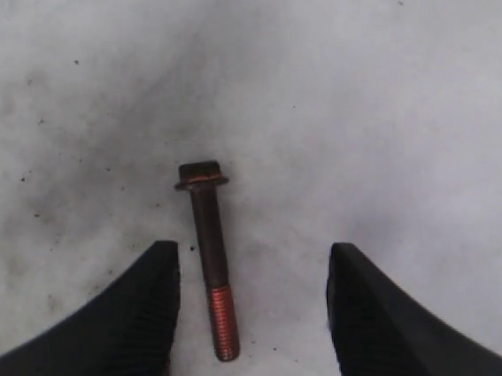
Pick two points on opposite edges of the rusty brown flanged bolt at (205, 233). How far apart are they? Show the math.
True size ≈ 6.9 cm
Edge pixels: (200, 162), (213, 347)
Size in the image = sqrt((213 - 200)^2 + (347 - 162)^2) = 185 px
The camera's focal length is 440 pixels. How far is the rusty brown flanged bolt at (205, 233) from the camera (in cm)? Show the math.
Distance from the camera = focal length * true size / size in the image = 440 * 6.9 / 185 = 16.4 cm
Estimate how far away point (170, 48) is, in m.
0.175
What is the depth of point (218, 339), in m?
0.161
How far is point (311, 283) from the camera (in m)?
0.176
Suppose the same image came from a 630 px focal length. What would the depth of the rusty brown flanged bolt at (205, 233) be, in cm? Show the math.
Distance from the camera = focal length * true size / size in the image = 630 * 6.9 / 185 = 23.5 cm
